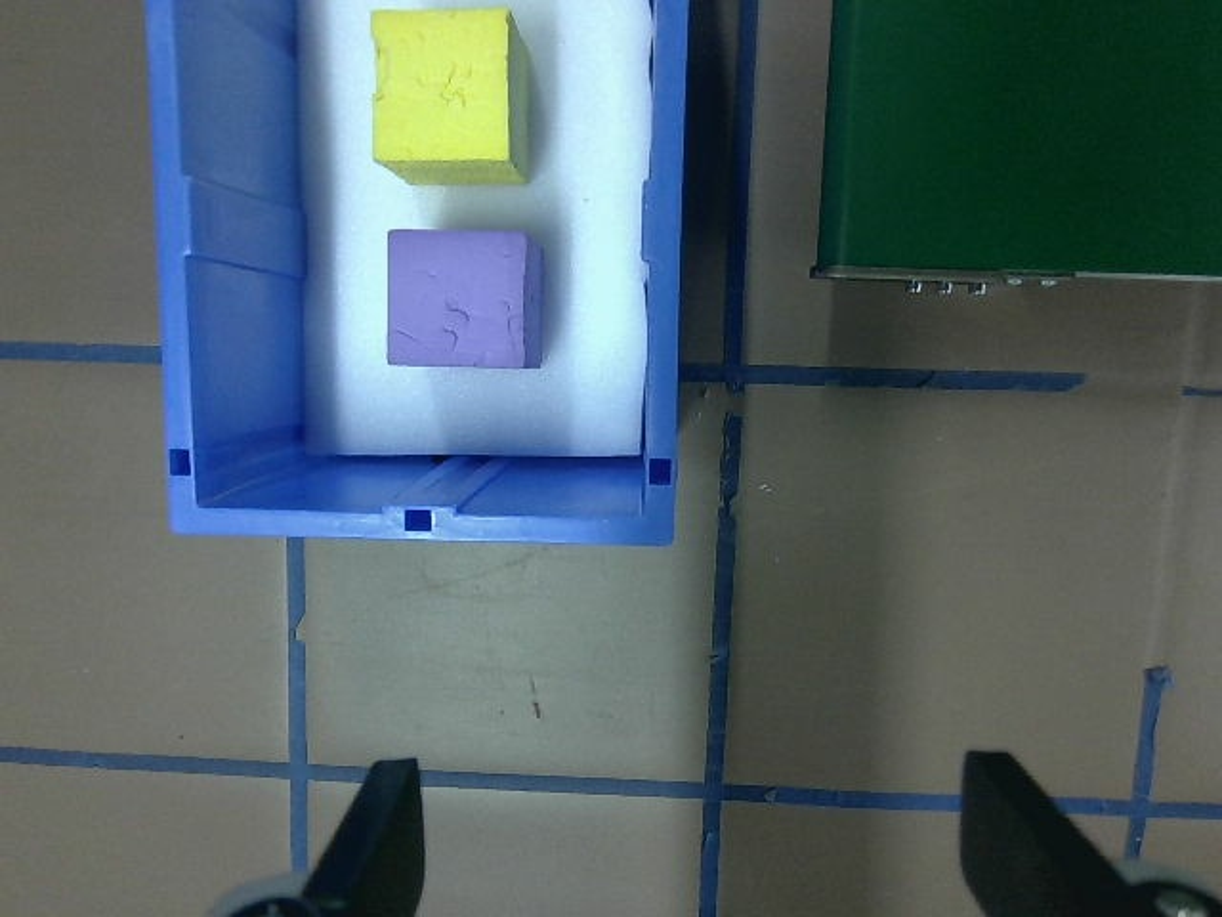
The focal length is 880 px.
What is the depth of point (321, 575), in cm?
50.3
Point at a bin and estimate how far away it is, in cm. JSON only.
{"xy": [218, 247], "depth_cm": 36.4}
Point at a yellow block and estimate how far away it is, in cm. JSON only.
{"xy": [447, 92], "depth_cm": 37.2}
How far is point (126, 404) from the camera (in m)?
0.495
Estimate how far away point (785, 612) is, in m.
0.491
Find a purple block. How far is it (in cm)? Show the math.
Position in the image: (463, 300)
Edge pixels: (464, 230), (464, 367)
Apparent size = 367 - 230 = 137 px
Real size ≈ 5.9 cm
Depth = focal length * real size / apparent size = 880 * 5.9 / 137 = 37.9 cm
